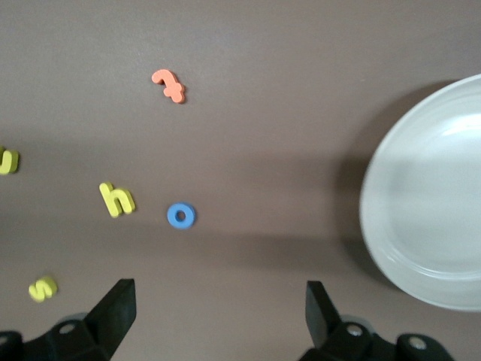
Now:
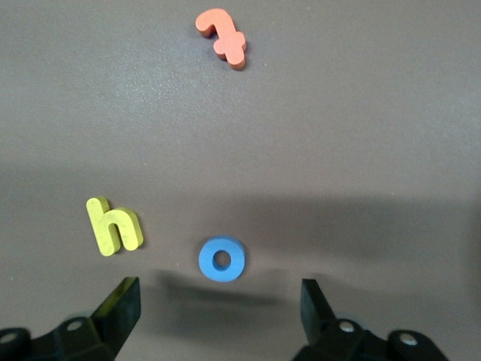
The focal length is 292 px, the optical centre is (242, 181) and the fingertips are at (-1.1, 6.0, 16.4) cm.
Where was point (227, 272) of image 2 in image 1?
[184, 222]
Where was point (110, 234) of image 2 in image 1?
[115, 204]
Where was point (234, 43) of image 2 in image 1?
[176, 89]
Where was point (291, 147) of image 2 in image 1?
[217, 148]
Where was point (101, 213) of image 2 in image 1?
[108, 191]
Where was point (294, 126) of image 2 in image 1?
[218, 135]
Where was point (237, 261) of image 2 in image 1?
[189, 216]
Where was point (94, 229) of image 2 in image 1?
[105, 201]
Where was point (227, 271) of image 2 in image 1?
[184, 222]
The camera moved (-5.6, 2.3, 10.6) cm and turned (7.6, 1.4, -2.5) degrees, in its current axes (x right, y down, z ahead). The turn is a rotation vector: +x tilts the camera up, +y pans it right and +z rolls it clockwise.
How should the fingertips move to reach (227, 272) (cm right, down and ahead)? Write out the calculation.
Same point in image 1: (184, 222)
Lens distortion: small
Corrected for the turn = (184, 222) rotated by (-7.6, -1.4, 2.5) degrees = (172, 260)
Parallax in x = 172 - 227 = -55 px
Pixels from centre = 172 - 242 = -70 px
Depth = (focal length × move right - pixels from centre × move ahead) / parallax = (292 × (-5.6) - (-70) × 10.6) / (-55) = (-1635.2 - (-742)) / (-55) = -893.2 / (-55) = 16.2 cm
Right of the camera = (x - centre x) × depth / focal length = (227 - 242) × 16.2 / 292 = -0.8 cm
Down from the camera = (y - centre y) × depth / focal length = (272 - 181) × 16.2 / 292 = 5.0 cm
Offset = (right, down, depth) - fingertips = (-0.8, 5.0, 16.2) - (-1.1, 6.0, 16.4) = (0.3, -1.0, -0.2) cm
Between the fingers? yes
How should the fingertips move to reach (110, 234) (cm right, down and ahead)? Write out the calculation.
Same point in image 1: (115, 204)
Lens distortion: small
Corrected for the turn = (115, 204) rotated by (-7.6, -1.4, 2.5) degrees = (102, 238)
Parallax in x = 102 - 110 = -8 px, too small to triangulate
Depth ≈ 16.2 cm
Right of the camera = (x - centre x) × depth / focal length = (110 - 242) × 16.2 / 292 = -7.3 cm
Down from the camera = (y - centre y) × depth / focal length = (234 - 181) × 16.2 / 292 = 2.9 cm
Offset = (right, down, depth) - fingertips = (-7.3, 2.9, 16.2) - (-1.1, 6.0, 16.4) = (-6.2, -3.1, -0.2) cm
Between the fingers? no
